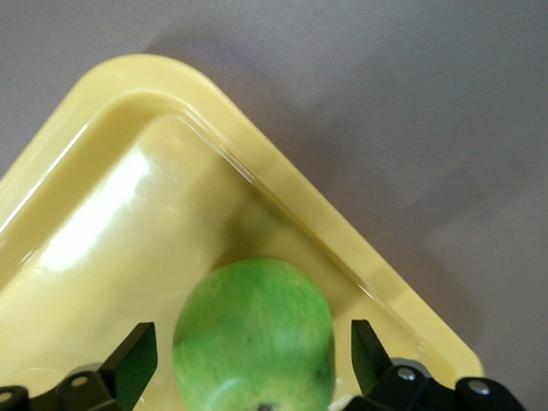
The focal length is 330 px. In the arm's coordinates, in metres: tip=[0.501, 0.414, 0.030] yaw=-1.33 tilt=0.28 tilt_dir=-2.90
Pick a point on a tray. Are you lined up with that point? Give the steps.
Tray: at (147, 184)
Going straight down, the gripper lands at: (254, 327)
Gap right in the picture ≈ -0.050 m
Gap up in the picture ≈ 0.067 m
Picture right, in the arm's axes = (cos(yaw), sin(yaw)) = (cos(-1.33), sin(-1.33)) = (0.238, -0.971)
Picture up, in the arm's axes = (-sin(yaw), cos(yaw)) = (0.971, 0.238)
Move = gap right × picture right + gap up × picture up = -0.050 × (0.238, -0.971) + 0.067 × (0.971, 0.238) = (0.053, 0.064) m
New position = tip + move = (0.501, 0.414) + (0.053, 0.064) = (0.554, 0.478) m
Length of the move = √(0.053² + 0.064²) = 0.083 m
Lined up (within 0.02 m)? 0.083 ≥ 0.02, so no
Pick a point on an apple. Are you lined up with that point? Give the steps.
Apple: at (253, 344)
Going straight down, the gripper lands at: (254, 327)
Gap right in the picture ≈ 0.002 m
Gap up in the picture ≈ 0.019 m, after correcting for the viewing angle (in raw pixels, the point is below the landing spot)
Picture right, in the arm's axes = (cos(yaw), sin(yaw)) = (cos(-1.33), sin(-1.33)) = (0.238, -0.971)
Picture up, in the arm's axes = (-sin(yaw), cos(yaw)) = (0.971, 0.238)
Move = gap right × picture right + gap up × picture up = 0.002 × (0.238, -0.971) + 0.019 × (0.971, 0.238) = (0.019, 0.003) m
New position = tip + move = (0.501, 0.414) + (0.019, 0.003) = (0.520, 0.417) m
Length of the move = √(0.019² + 0.003²) = 0.019 m
Lined up (within 0.02 m)? 0.019 < 0.02, so yes
